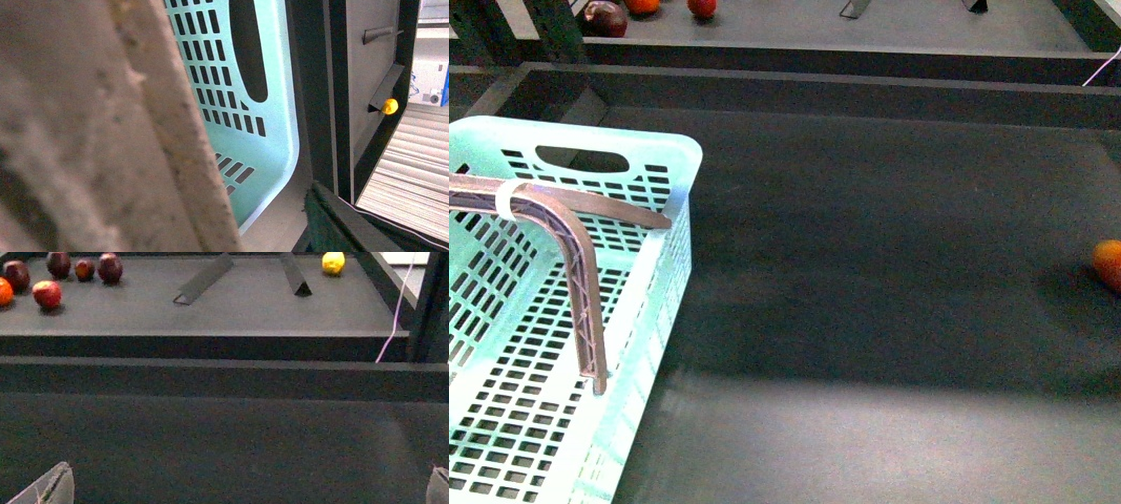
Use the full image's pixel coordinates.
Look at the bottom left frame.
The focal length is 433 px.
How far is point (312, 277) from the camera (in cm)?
128.7
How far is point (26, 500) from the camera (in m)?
0.081
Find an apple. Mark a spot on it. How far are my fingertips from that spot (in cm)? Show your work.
Where the fingertips would meet: pixel (248, 481), depth ≈ 10.0 cm
Apple: pixel (47, 295), depth ≈ 115.3 cm
Ahead = object depth - fingertip depth = 115.3 - 10.0 = 105.3 cm
Right of the fingertips ≈ -45.5 cm
Down from the fingertips ≈ -26.2 cm
Straight-line distance = √(ahead² + right² + down²) = √(105.3² + (-45.5)² + (-26.2)²) = 117.7 cm
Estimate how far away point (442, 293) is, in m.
0.712
